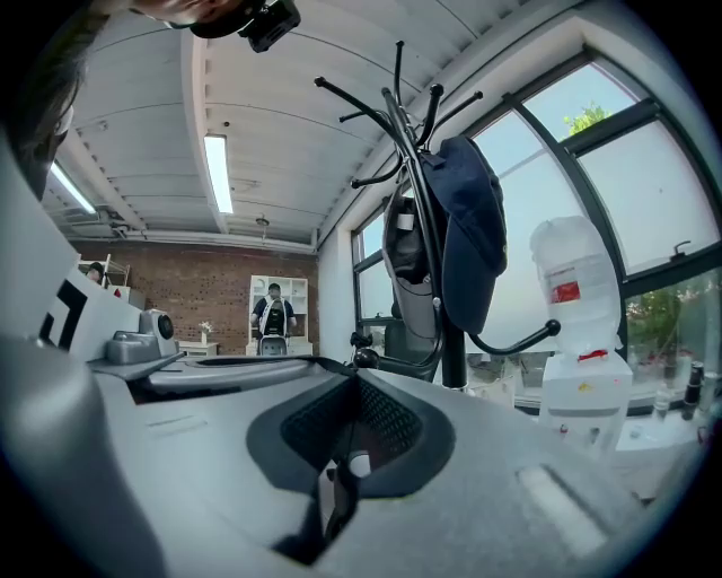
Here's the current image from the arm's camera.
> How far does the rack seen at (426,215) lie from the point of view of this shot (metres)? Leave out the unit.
0.215
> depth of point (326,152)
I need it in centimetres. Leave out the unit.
161.1
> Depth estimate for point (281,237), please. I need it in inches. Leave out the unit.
123.8
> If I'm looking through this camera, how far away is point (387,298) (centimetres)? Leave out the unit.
197.7
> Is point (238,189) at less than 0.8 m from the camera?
No.
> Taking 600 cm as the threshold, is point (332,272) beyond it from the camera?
No.
